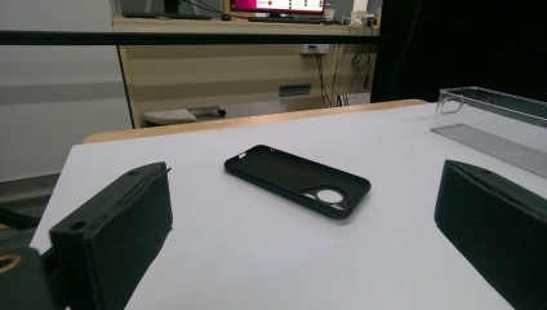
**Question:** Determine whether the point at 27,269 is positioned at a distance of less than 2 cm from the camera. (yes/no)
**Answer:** no

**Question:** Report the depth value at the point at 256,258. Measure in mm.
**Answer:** About 227 mm from the camera.

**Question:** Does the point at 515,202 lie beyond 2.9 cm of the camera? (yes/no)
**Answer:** yes

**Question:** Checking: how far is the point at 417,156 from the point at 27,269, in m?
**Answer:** My estimate is 0.437 m.

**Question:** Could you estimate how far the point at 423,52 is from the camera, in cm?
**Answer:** The camera is 130.9 cm from the point at 423,52.

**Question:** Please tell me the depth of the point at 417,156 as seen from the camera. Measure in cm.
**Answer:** It's roughly 40.6 cm from the lens.

